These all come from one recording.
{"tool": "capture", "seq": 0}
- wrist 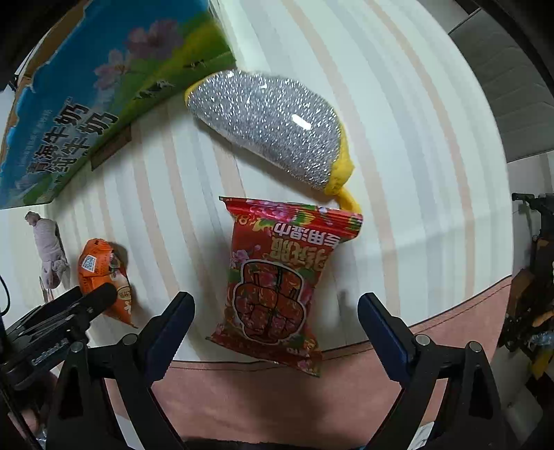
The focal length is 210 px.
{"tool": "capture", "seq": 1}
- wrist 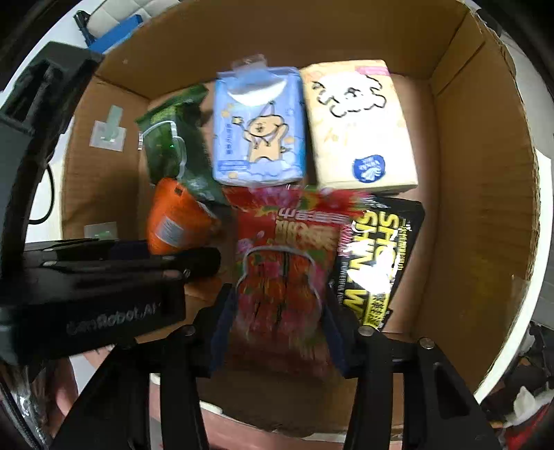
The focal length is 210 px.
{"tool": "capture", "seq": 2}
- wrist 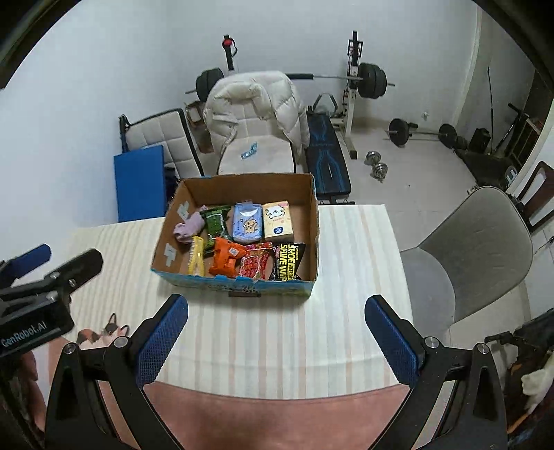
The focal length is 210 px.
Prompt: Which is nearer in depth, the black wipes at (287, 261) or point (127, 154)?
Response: black wipes at (287, 261)

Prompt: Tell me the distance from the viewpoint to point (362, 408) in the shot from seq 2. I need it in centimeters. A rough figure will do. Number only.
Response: 28

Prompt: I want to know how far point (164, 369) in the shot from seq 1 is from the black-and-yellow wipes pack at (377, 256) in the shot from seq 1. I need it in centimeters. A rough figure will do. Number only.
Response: 12

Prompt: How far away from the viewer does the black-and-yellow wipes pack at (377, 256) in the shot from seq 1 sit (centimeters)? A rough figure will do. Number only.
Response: 11

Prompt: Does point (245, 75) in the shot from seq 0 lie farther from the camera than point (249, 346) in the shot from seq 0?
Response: no

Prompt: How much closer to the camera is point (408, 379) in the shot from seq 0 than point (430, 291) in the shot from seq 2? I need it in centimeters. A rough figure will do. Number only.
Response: 57

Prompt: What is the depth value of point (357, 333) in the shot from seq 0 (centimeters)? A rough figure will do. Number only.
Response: 14

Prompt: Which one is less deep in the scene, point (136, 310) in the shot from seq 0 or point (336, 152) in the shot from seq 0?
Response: point (336, 152) in the shot from seq 0

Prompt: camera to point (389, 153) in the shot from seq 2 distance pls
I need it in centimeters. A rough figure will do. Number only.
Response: 160

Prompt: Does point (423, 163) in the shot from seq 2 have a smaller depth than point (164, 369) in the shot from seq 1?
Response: no

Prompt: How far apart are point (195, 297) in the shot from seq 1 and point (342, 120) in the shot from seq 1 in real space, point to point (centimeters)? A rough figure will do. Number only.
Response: 18

